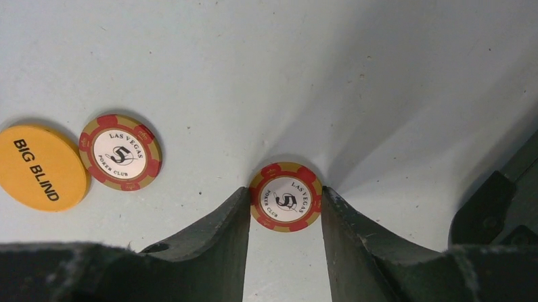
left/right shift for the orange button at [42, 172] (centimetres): 12.3 to the left
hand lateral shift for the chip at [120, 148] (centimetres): 8.1 to the left
